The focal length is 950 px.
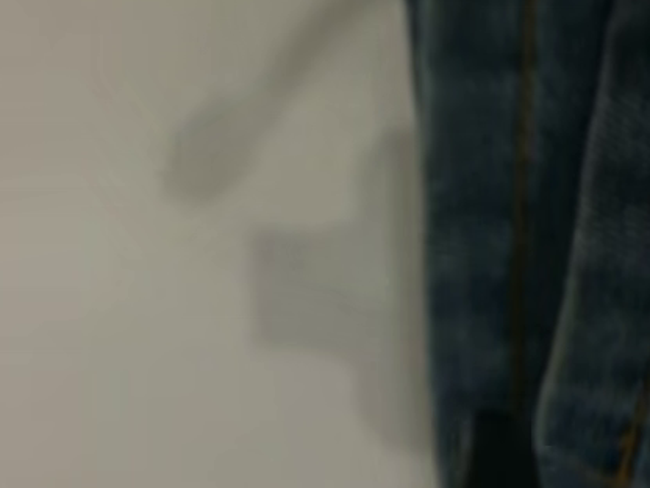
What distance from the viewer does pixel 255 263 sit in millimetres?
155

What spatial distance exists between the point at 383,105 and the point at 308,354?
0.04 metres

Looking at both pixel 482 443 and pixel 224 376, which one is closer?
pixel 482 443

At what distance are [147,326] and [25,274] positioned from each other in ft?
0.07

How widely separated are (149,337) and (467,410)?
55mm

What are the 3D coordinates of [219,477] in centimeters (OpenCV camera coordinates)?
(-1.8, 4.0, 16.4)

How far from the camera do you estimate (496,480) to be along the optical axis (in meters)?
0.10

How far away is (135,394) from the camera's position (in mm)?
165

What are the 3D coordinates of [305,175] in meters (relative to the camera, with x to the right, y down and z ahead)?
(-0.003, -0.011, 0.149)

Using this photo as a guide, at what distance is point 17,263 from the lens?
0.537 feet

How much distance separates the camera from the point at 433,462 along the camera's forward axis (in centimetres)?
15.9

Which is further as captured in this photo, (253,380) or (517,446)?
(253,380)

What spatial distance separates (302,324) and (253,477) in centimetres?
2.9

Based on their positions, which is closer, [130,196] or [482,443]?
[482,443]

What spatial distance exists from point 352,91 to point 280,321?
0.04m

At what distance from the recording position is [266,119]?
14.8cm

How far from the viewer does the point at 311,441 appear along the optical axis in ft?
0.52

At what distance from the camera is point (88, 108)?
0.16 meters

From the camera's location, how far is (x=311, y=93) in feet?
0.48

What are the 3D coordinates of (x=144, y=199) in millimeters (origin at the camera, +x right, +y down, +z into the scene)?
(-29, -7, 157)
